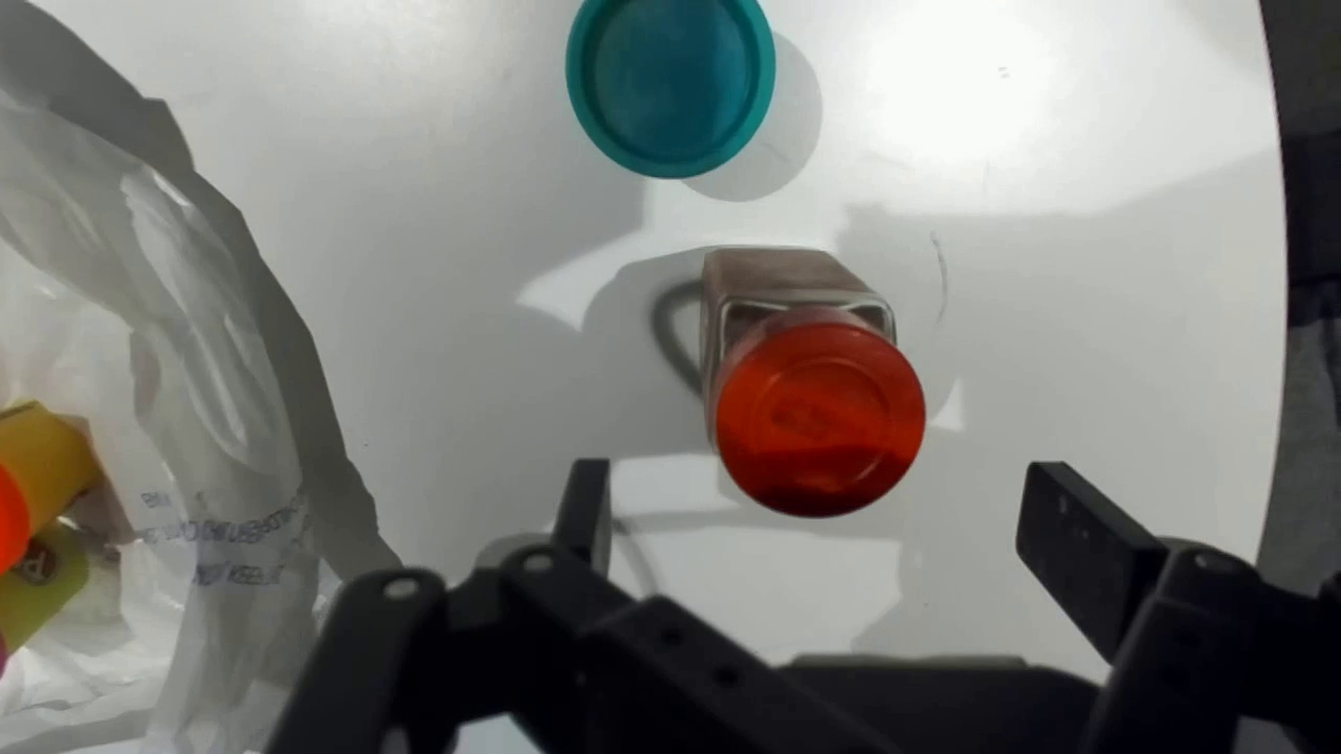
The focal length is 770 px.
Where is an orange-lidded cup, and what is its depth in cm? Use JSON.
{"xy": [48, 464], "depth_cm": 24.5}
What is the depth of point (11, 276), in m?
0.234
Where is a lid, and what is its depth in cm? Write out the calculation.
Position in the image: (821, 404)
Edges: (740, 340), (889, 488)
Span in the image = √((889 − 740)² + (488 − 340)²) = 210 px
Physical span ≈ 4.4 cm
Depth = focal length × physical span / span in the image = 770 × 4.4 / 210 = 16.1 cm
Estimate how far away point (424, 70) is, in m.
0.237
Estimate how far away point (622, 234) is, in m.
0.253
